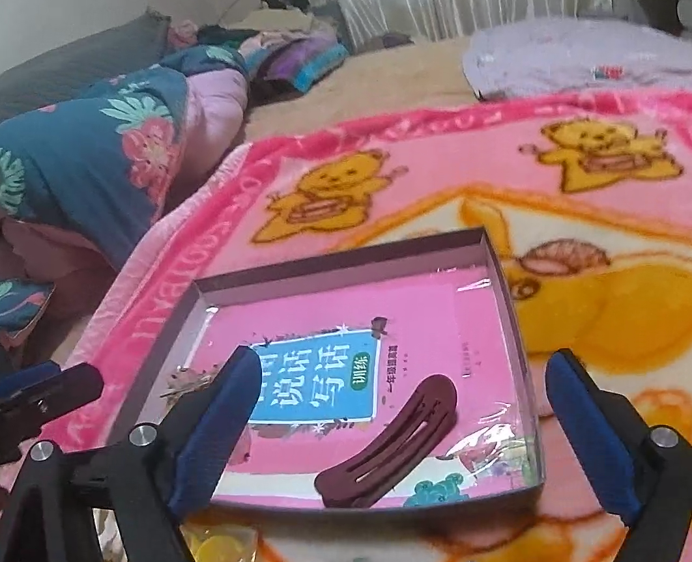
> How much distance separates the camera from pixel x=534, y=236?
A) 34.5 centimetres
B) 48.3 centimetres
A) 34.5 centimetres
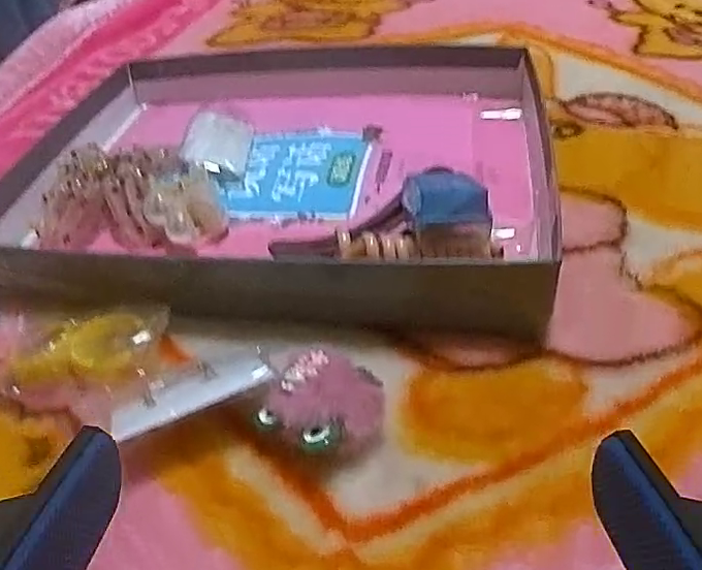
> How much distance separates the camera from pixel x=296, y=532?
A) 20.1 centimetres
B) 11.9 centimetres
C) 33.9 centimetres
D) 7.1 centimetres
A) 20.1 centimetres
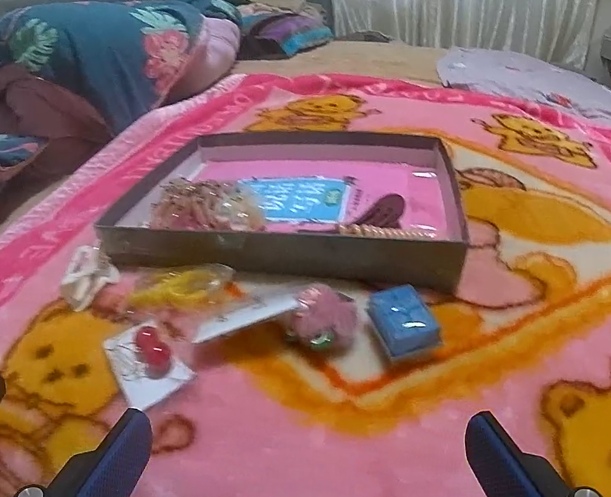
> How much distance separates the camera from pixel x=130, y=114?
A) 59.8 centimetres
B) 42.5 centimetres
A) 59.8 centimetres
